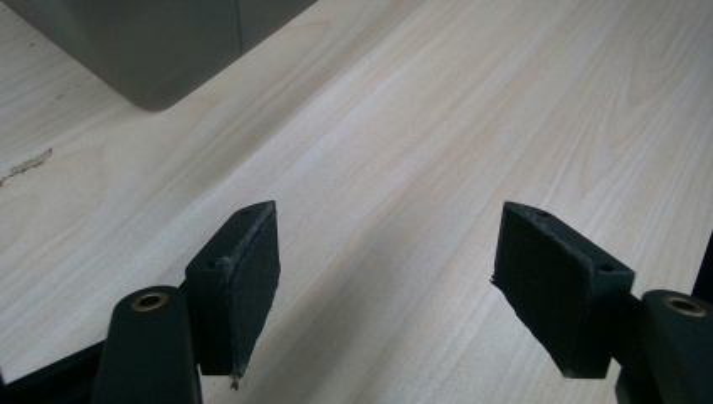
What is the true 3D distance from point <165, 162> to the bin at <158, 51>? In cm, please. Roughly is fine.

around 5 centimeters

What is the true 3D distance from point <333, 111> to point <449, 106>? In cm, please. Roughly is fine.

around 6 centimeters

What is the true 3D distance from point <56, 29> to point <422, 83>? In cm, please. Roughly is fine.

around 17 centimeters

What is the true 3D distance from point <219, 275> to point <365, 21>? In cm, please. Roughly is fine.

around 19 centimeters

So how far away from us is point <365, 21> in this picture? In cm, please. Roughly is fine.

around 21 centimeters

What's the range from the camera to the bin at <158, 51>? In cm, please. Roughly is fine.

around 14 centimeters

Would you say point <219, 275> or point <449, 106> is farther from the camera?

point <449, 106>

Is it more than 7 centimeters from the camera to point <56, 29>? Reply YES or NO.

YES

